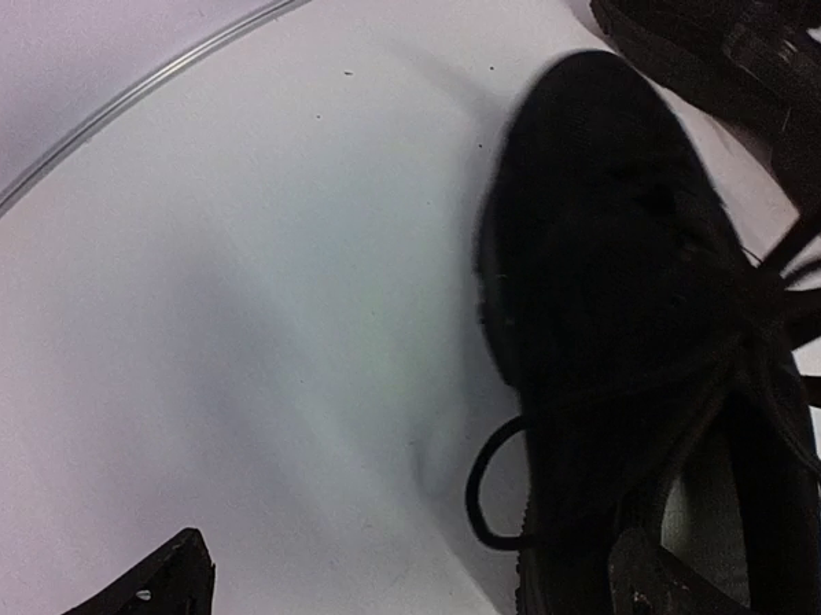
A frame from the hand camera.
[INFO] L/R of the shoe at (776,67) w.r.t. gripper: right
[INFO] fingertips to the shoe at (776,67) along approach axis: 0.17 m
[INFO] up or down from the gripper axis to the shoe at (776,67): up
